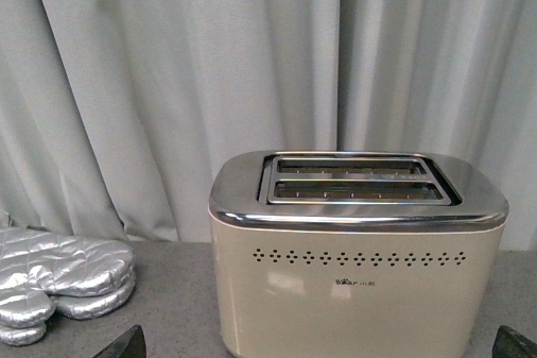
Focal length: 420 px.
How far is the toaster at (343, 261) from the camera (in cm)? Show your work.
Physical span ≈ 23.1 cm
Edge pixels: (214, 260), (491, 264)
Apparent span = √((491 − 214)² + (264 − 260)²) = 277 px
Depth = focal length × physical span ÷ apparent span = 420 × 23.1 ÷ 277 = 35.0 cm
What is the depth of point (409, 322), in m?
0.374
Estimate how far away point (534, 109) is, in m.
0.531
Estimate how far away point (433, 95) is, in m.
0.542
